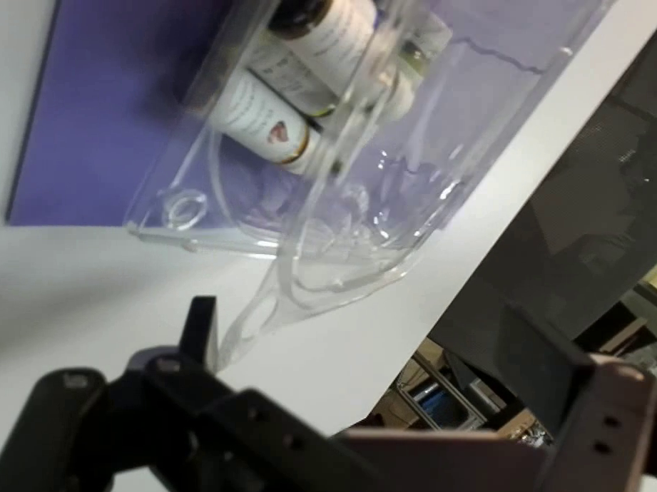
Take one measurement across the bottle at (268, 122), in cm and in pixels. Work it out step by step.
Actual size ≈ 2.3 cm
Endpoints: (251, 150), (283, 99)
Apparent size = √((283 − 251)² + (150 − 99)²) = 60 px
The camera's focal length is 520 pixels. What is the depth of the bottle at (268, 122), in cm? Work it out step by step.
Distance = focal length × actual size / apparent size = 520 × 2.3 / 60 = 19.9 cm
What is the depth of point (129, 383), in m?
0.116
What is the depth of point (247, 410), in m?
0.093
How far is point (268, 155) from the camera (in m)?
0.216
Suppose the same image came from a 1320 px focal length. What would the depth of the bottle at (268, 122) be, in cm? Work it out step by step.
Distance = focal length × actual size / apparent size = 1320 × 2.3 / 60 = 50.6 cm
